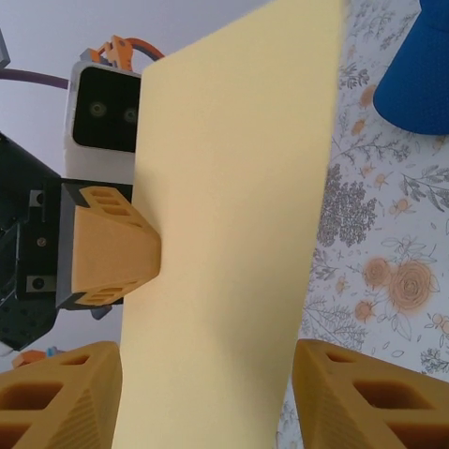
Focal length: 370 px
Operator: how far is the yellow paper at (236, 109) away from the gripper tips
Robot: 0.073 m.
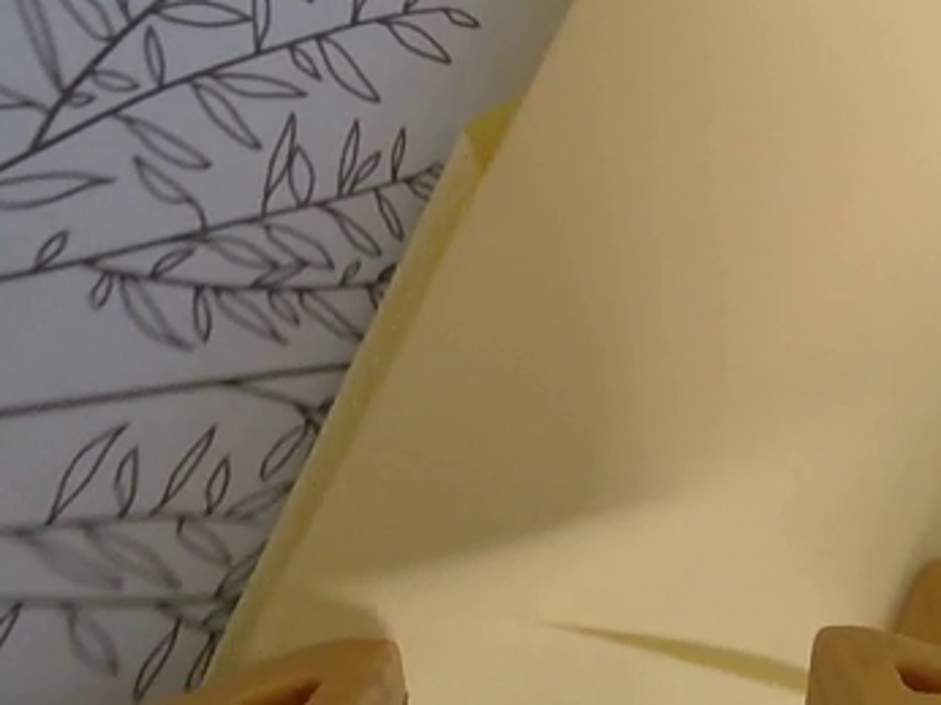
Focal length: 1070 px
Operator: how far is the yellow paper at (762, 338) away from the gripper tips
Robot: 0.042 m.
